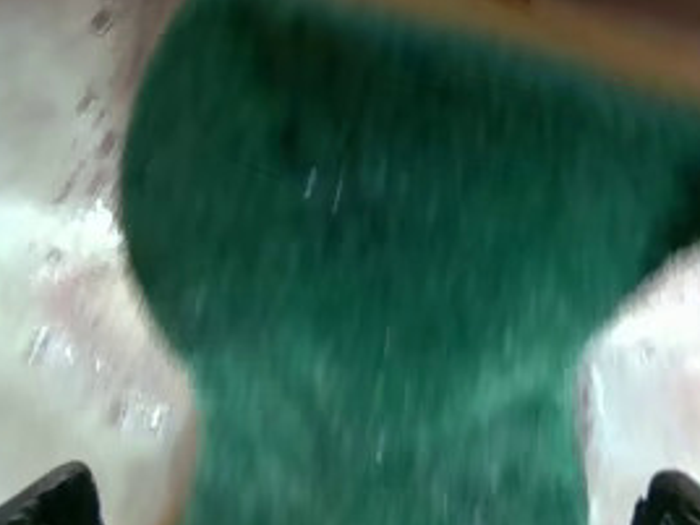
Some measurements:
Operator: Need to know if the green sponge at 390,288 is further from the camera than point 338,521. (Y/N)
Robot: N
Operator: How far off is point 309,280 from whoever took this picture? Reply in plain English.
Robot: Point 309,280 sits 11.5 centimetres from the camera.
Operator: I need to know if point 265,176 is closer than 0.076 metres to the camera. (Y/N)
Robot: N
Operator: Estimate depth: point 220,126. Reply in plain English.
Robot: Point 220,126 sits 10.6 centimetres from the camera.
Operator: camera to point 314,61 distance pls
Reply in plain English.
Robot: The camera is separated from point 314,61 by 10.1 centimetres.
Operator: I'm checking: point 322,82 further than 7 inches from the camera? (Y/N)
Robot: N
